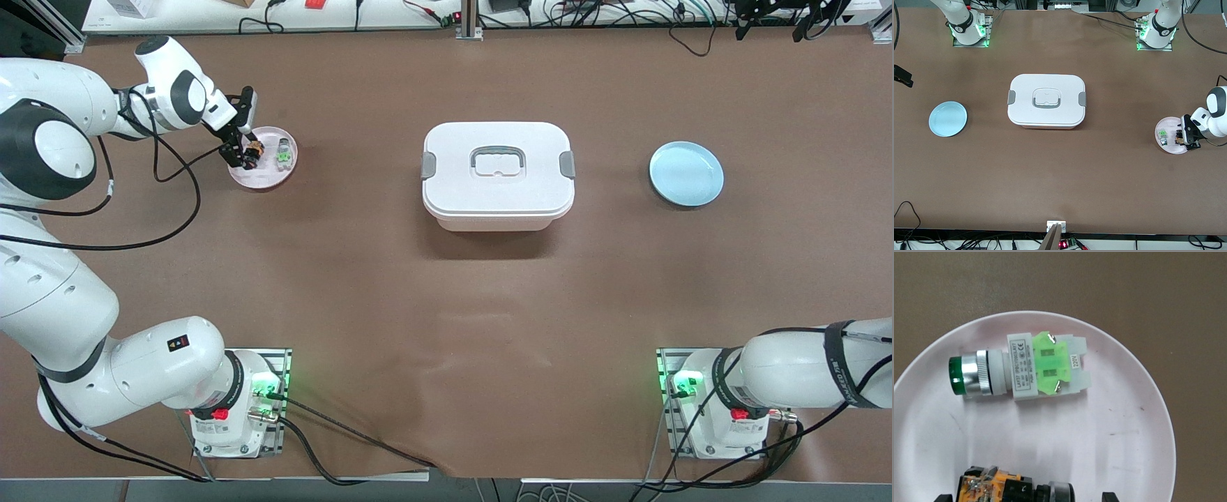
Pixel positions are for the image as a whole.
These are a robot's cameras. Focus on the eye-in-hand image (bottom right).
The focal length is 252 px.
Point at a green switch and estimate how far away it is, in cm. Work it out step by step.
Pixel: (1019, 367)
Edge pixels: (948, 374), (1080, 360)
Apparent span = √((1080 − 948)² + (374 − 360)²) = 133 px
Physical span ≈ 7.9 cm
Depth = focal length × physical span / apparent span = 252 × 7.9 / 133 = 15.0 cm
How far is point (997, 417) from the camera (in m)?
0.168
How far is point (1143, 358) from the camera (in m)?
0.183
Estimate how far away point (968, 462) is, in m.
0.164
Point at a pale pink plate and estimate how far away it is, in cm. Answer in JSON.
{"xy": [1128, 440], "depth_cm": 17.8}
